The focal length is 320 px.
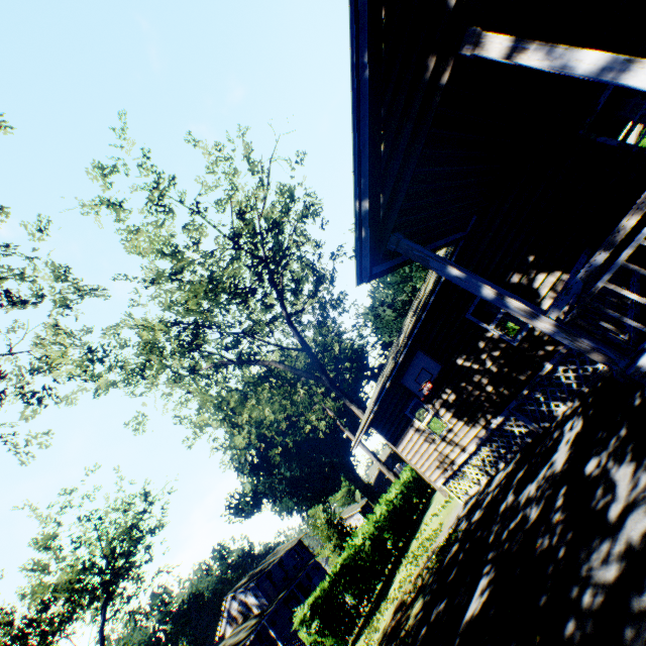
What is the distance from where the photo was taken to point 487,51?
3611 mm

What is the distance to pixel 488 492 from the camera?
34.1 ft

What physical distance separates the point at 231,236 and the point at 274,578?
45.0 meters

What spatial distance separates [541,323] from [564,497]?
12.3 feet

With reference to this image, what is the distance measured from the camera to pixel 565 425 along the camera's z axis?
8.15 m

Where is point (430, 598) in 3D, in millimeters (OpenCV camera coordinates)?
(2803, 7172, 8422)

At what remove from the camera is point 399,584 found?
40.8ft

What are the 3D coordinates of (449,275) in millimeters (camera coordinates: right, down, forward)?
(1867, -707, 4762)

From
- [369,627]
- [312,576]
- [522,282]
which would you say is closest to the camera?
[522,282]

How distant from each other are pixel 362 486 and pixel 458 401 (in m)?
45.4

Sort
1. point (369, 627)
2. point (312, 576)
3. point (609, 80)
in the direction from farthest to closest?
point (312, 576)
point (369, 627)
point (609, 80)

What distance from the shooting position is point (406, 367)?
480 inches

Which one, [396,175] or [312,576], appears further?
[312,576]

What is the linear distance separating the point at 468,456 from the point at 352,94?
11967 millimetres

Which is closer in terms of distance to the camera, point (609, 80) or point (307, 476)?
point (609, 80)

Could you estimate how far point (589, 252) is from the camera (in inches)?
284

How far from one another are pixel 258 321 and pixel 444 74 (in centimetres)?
2158

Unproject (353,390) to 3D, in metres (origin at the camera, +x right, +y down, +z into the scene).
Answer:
(5.71, 12.44, 59.88)

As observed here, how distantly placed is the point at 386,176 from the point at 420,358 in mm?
7581

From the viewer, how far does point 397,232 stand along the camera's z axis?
17.3ft

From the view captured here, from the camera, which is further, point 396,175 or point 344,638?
point 344,638

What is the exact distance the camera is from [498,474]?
1070 cm

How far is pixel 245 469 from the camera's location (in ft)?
137
